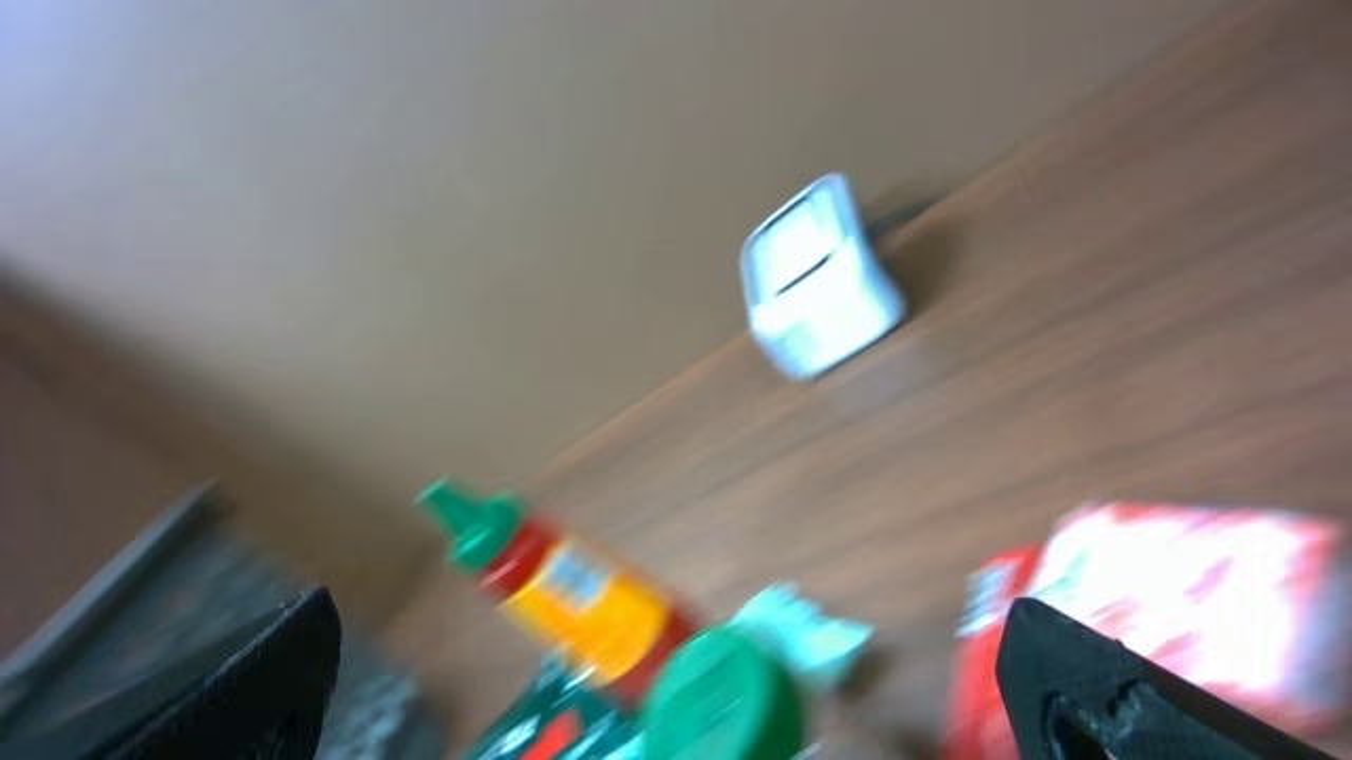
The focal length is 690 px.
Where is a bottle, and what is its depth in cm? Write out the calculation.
Pixel: (594, 611)
Edges: (516, 619), (576, 540)
Span in pixels = sqrt((576 - 516)^2 + (619 - 540)^2) = 99 px
True span ≈ 5.0 cm
Depth = focal length * true span / span in pixels = 690 * 5.0 / 99 = 34.8 cm
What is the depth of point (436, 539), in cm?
106.7
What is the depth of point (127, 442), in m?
0.925
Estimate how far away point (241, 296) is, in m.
0.862
